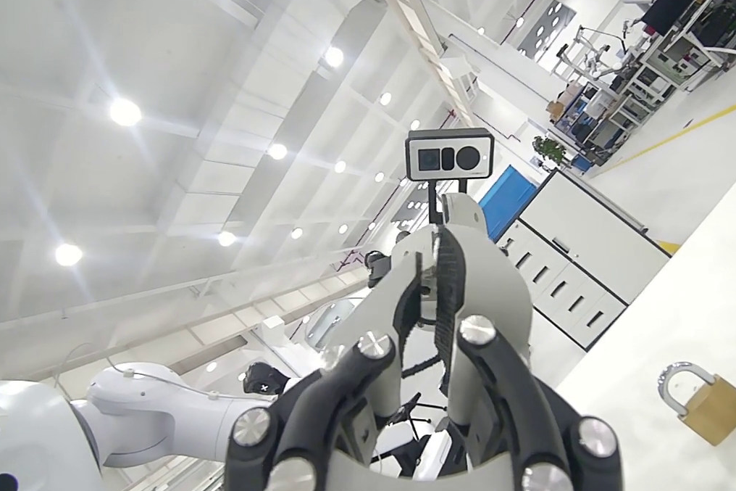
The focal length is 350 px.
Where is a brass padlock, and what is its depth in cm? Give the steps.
Location: (705, 407)
Edges: (682, 421), (718, 375)
Size in the image = √((718 - 682)² + (421 - 375)²) = 58 px
Physical size ≈ 4.4 cm
Depth = focal length × physical size / size in the image = 350 × 4.4 / 58 = 26.6 cm
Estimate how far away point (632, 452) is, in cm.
31.9
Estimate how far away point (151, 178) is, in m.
3.261
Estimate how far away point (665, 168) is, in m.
3.387
